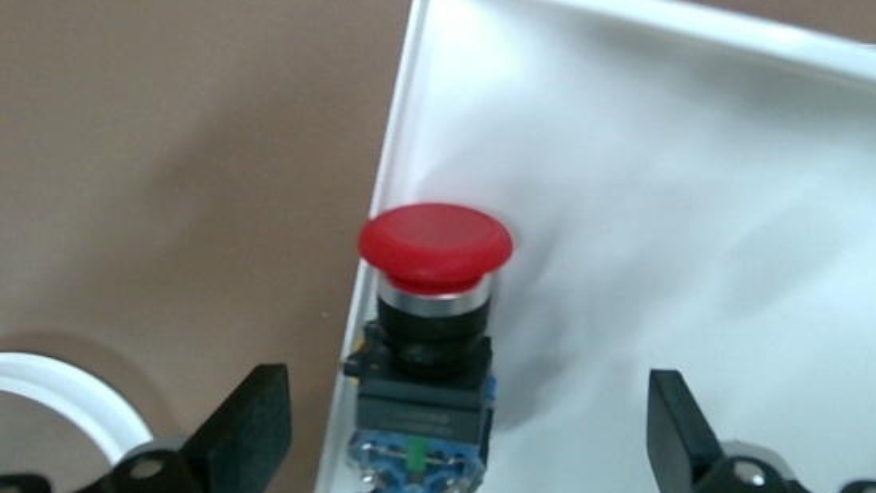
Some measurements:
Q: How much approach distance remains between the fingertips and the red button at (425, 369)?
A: 1.5 cm
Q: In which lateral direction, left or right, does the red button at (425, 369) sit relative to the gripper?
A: left
